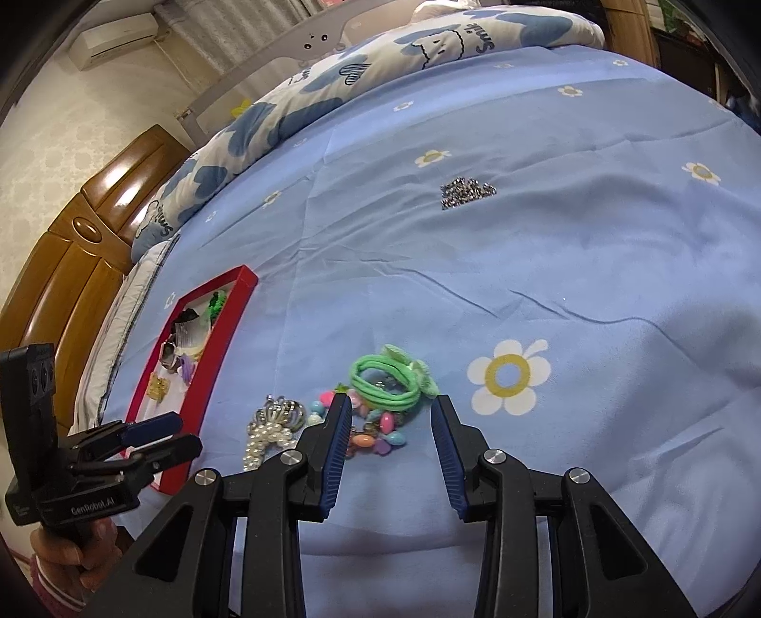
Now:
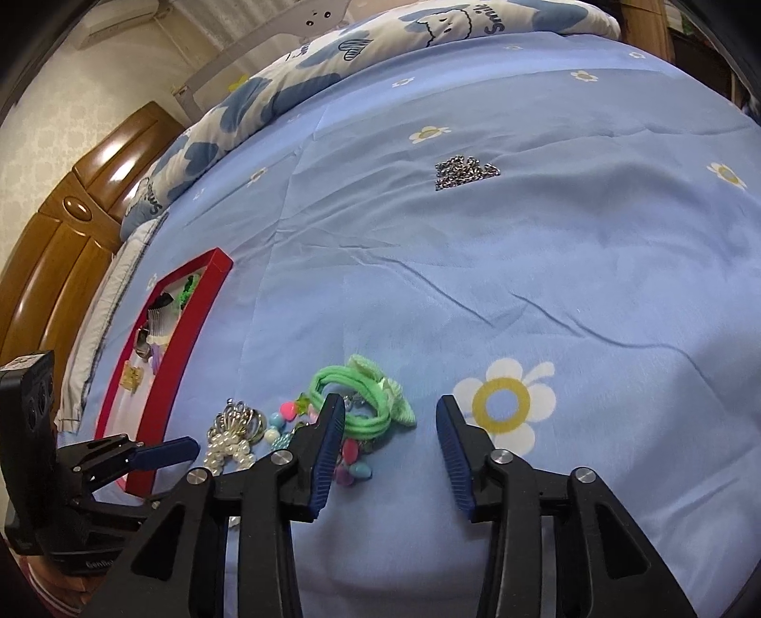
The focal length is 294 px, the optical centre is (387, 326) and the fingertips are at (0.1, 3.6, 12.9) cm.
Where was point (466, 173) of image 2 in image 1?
[468, 193]
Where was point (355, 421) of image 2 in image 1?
[390, 397]
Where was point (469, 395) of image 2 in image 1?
[481, 371]
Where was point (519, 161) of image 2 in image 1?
[512, 180]
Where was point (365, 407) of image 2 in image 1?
[397, 388]
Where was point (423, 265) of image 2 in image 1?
[436, 273]
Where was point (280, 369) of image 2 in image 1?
[316, 365]
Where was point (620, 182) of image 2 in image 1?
[600, 192]
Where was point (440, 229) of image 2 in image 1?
[449, 243]
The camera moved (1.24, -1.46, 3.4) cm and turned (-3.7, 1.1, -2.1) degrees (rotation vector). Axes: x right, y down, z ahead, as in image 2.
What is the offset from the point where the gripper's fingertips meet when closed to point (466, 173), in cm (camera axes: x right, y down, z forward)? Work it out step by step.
In image 1: (468, 193)
Lens distortion: too large to triangulate
Depth ≈ 21.7 cm
Right of the camera ≈ 6.7 cm
Down from the camera ≈ -12.9 cm
Offset = (right, down, depth) - fingertips = (6.7, -12.9, 21.7) - (0.1, 3.6, 12.9) = (6.6, -16.5, 8.8) cm
If I closed now, would that point be between the fingertips? no
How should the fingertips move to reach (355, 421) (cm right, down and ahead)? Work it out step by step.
In image 1: (390, 397)
Lens distortion: small
Without the rotation = (390, 397) rotated by (3.7, -1.1, 2.1) degrees = (382, 377)
Shift in y = 377 - 421 = -44 px
Pixels from centre = 377 - 326 = 51 px
Depth = (focal length · move down - pixels from centre · move ahead) / shift = (294 · (-1.46) - 51 · 3.4) / (-44) = (-429.24 - 173.4) / (-44) = -602.64 / (-44) = 13.7 cm
Right of the camera ≈ -1.6 cm
Down from the camera ≈ 4.6 cm
Offset = (right, down, depth) - fingertips = (-1.6, 4.6, 13.7) - (0.1, 3.6, 12.9) = (-1.7, 1.0, 0.8) cm
If I closed now, would that point be between the fingertips? maybe
